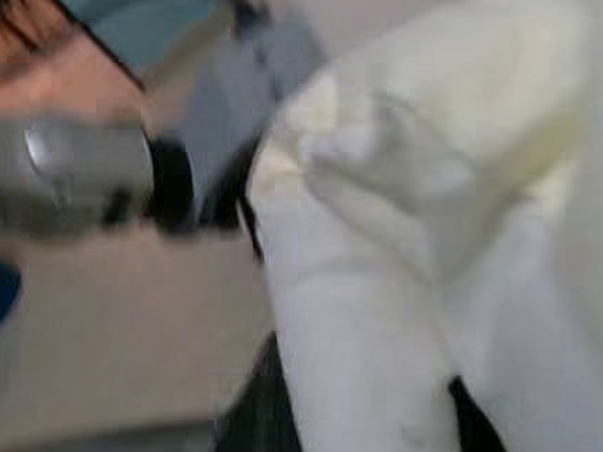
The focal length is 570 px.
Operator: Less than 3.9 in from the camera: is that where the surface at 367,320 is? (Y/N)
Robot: Y
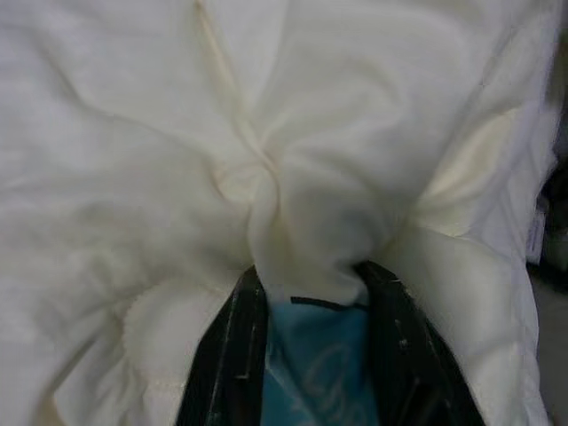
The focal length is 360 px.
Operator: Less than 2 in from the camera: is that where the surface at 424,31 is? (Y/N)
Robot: N
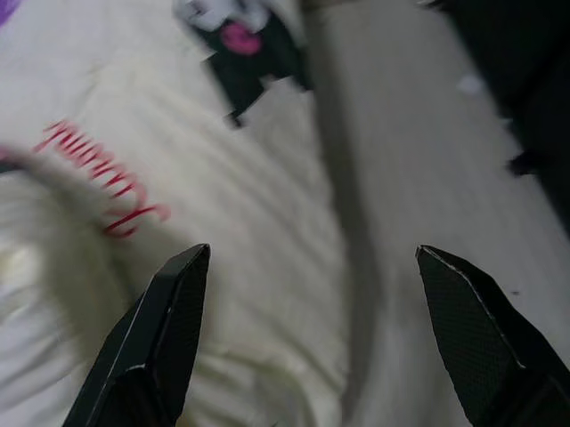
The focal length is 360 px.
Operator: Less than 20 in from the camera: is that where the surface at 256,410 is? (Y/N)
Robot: Y
